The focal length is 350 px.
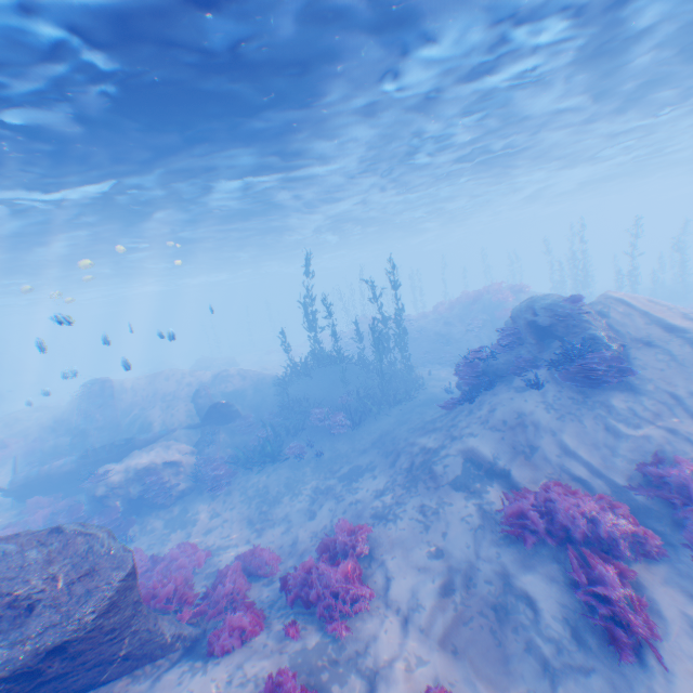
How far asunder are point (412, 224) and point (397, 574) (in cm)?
4116

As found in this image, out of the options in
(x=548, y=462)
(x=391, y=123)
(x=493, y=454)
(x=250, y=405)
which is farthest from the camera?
(x=250, y=405)

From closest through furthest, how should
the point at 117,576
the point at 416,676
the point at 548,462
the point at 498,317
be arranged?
the point at 416,676 → the point at 117,576 → the point at 548,462 → the point at 498,317

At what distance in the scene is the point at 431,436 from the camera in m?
12.0

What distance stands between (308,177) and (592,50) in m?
12.8

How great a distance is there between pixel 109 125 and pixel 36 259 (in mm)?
20701

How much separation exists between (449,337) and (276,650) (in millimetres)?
21260

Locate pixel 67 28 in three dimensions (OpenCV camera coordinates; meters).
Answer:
(-5.87, -6.69, 7.30)

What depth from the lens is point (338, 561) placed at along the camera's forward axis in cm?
830

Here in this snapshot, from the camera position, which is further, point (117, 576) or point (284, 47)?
point (284, 47)

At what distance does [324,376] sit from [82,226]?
53.8 feet

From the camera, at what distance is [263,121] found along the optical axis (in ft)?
40.9

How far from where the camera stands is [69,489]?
55.7 feet

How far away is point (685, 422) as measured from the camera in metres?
8.30

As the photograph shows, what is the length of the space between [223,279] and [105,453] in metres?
52.7

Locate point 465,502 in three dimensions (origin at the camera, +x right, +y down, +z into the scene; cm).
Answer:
(296, 391, 866)

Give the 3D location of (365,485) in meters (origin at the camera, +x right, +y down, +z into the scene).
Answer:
(0.67, 4.89, 12.19)

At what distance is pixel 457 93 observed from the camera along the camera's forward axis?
13125 millimetres

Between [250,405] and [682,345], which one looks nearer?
[682,345]

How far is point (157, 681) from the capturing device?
6.16m

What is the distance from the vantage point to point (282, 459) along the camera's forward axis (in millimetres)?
16312

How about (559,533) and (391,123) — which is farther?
(391,123)

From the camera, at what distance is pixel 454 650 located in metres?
6.12
